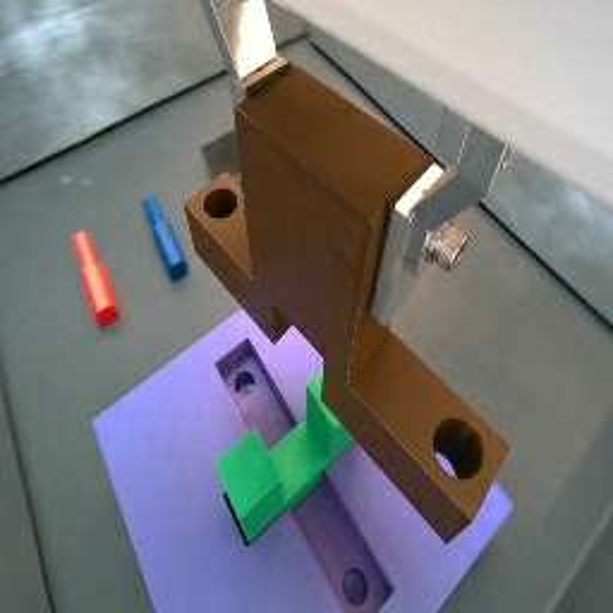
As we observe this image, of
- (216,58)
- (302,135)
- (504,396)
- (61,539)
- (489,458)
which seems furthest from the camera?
(216,58)

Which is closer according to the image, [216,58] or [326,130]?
[326,130]

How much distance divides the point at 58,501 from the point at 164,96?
0.44 meters

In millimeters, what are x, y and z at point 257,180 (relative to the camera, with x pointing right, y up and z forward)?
(-17, 38, 149)

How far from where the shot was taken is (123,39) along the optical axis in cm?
53.4

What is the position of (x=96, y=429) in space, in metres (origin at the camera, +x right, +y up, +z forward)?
(-0.159, -0.071, 0.292)

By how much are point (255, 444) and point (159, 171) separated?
1.234 ft

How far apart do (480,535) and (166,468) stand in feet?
0.75

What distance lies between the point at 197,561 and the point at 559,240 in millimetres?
445

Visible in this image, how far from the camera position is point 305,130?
0.13 meters

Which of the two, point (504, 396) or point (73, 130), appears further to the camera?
point (73, 130)

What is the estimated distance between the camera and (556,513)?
318mm

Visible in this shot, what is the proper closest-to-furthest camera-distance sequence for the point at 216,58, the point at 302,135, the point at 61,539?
the point at 302,135
the point at 61,539
the point at 216,58

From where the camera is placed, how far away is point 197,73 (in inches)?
22.94

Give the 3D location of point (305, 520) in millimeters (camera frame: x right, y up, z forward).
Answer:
(5, -121, 284)

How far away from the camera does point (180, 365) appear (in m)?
0.32

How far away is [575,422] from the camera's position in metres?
0.35

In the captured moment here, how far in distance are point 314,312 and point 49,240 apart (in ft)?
1.41

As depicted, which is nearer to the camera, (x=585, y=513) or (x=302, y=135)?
(x=302, y=135)

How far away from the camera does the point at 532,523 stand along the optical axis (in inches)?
12.36

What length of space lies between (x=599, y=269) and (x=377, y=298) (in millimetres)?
398

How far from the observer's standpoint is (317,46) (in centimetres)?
64.3

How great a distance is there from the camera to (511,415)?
0.36 metres
